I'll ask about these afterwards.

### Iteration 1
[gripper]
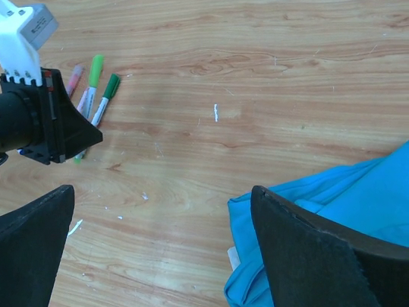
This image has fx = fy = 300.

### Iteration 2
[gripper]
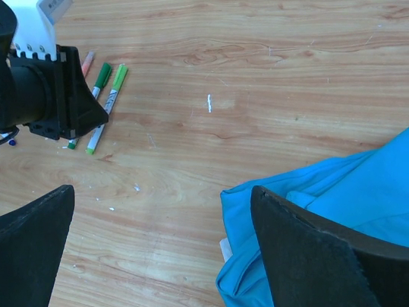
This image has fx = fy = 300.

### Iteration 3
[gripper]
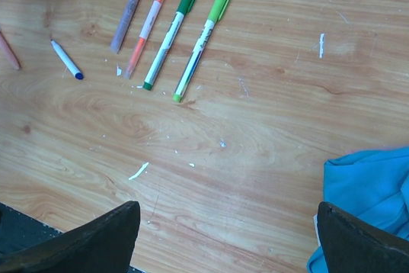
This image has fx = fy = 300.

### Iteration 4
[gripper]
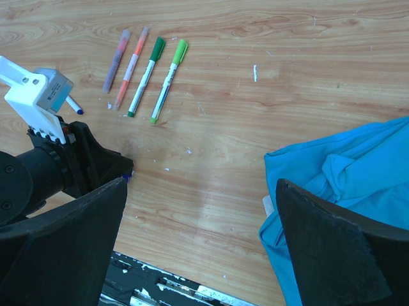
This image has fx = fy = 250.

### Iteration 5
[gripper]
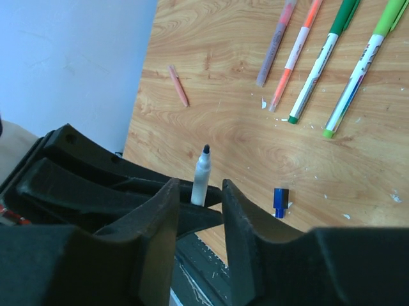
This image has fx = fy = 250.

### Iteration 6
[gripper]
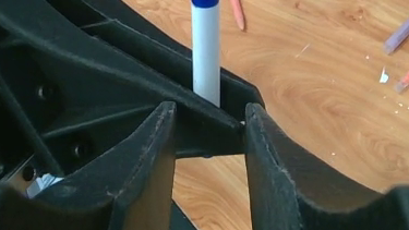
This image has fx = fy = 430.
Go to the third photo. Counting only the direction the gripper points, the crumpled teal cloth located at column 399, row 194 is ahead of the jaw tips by 2.3 inches.
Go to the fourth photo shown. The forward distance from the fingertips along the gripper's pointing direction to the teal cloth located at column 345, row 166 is 2.7 inches.
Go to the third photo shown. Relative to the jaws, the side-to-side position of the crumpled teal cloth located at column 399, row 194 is 5.7 inches to the right.
